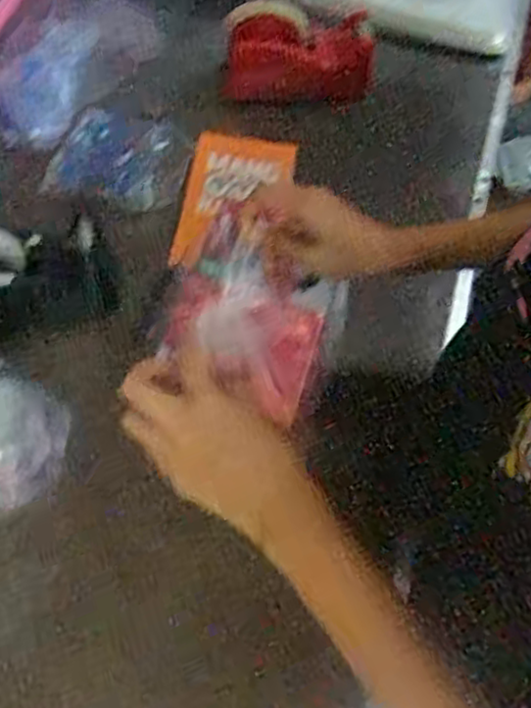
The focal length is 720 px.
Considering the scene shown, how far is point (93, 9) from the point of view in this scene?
74.9 cm

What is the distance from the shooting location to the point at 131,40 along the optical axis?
0.758m

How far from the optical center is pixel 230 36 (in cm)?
70.5

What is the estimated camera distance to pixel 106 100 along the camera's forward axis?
736mm

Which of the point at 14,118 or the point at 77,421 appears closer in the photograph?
the point at 77,421

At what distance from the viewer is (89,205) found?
665mm

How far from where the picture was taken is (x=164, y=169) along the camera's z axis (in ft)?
2.307

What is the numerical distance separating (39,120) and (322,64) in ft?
0.989

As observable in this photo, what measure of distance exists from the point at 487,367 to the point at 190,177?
336mm

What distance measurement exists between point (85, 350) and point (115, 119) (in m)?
0.276

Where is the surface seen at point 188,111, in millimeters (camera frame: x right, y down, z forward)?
(-81, -255, 731)

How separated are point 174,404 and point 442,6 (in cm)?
60.9

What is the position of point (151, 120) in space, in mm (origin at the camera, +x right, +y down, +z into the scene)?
(-120, -244, 727)

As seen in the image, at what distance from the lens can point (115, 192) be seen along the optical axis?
680 mm

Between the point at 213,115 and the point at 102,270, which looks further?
the point at 213,115

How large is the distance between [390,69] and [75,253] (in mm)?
431

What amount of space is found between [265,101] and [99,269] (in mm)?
261

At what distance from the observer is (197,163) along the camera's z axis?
711 millimetres

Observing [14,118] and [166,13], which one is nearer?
[14,118]

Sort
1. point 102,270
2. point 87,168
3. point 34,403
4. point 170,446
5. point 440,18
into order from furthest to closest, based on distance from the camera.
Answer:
1. point 440,18
2. point 87,168
3. point 102,270
4. point 34,403
5. point 170,446

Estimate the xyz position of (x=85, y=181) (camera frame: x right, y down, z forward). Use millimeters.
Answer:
(-175, -167, 681)

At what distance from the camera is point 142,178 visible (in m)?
0.694

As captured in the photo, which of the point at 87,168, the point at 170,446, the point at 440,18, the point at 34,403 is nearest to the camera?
the point at 170,446
